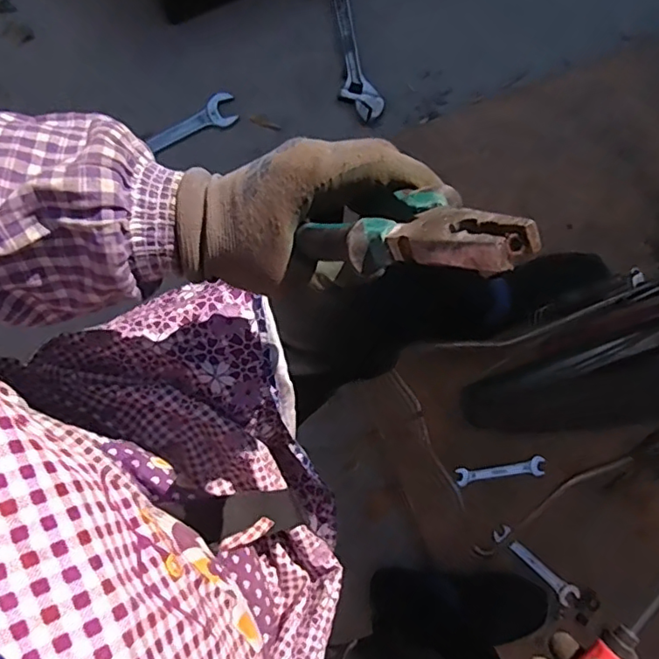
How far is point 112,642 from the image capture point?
0.16 metres

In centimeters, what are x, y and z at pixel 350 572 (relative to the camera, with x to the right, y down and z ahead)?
(3.2, 37.8, 87.1)

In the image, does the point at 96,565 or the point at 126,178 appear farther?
the point at 126,178

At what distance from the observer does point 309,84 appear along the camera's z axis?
971mm

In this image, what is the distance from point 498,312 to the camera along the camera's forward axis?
2.681 ft

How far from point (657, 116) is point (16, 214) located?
1076mm

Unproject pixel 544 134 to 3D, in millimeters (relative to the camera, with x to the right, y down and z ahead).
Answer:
(385, -349, 976)

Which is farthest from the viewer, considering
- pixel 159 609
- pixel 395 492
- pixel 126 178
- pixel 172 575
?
pixel 395 492

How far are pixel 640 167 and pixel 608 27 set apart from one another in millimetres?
277

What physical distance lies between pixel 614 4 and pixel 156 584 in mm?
1230

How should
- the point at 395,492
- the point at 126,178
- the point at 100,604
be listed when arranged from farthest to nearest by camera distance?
the point at 395,492 > the point at 126,178 > the point at 100,604

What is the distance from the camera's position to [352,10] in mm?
994

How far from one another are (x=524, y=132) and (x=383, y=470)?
639 mm

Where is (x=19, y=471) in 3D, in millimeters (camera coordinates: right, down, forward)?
(-89, 41, 162)

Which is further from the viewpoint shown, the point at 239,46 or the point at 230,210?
the point at 239,46

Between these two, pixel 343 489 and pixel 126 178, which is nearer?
pixel 126 178

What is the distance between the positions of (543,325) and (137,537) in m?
0.48

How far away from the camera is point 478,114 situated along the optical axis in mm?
977

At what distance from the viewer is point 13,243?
0.28 meters

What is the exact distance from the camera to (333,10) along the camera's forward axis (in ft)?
3.25

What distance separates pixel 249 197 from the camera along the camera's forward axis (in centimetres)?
29.6

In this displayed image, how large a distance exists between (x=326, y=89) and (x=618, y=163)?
21.02 inches

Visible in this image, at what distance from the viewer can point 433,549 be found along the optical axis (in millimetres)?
850
